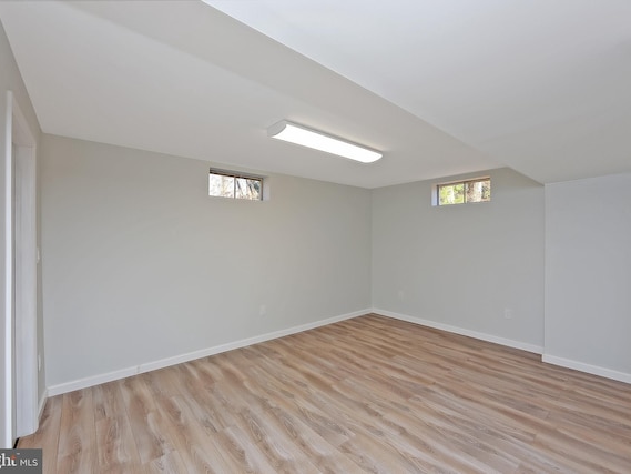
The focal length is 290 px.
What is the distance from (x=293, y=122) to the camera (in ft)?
7.80

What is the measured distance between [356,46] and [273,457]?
8.01 ft

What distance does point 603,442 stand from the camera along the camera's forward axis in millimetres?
2057

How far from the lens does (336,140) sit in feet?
8.77

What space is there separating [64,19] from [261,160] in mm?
2349

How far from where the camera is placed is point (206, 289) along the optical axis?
144 inches

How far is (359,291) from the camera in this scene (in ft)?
18.0

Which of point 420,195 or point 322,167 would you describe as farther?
point 420,195

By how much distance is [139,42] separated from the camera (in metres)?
1.41

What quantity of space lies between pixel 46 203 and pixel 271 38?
9.05ft

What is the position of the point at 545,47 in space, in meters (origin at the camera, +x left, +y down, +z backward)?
(-0.98, -0.81, -1.24)

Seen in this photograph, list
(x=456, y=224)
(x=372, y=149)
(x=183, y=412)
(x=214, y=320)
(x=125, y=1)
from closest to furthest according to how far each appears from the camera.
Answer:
(x=125, y=1)
(x=183, y=412)
(x=372, y=149)
(x=214, y=320)
(x=456, y=224)

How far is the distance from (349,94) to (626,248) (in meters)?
3.37

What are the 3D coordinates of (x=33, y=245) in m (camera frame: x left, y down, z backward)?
(2.08, 0.07, -2.22)

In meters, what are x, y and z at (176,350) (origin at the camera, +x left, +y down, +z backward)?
(1.59, 1.30, -3.42)

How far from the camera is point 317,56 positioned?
4.43 ft

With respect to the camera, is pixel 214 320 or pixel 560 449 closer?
pixel 560 449

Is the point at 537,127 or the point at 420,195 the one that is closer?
the point at 537,127

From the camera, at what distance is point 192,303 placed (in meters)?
3.53

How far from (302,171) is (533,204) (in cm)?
306

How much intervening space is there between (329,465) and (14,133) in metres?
2.91

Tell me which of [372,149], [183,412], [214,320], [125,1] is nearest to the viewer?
[125,1]

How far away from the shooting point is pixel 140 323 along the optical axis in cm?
319
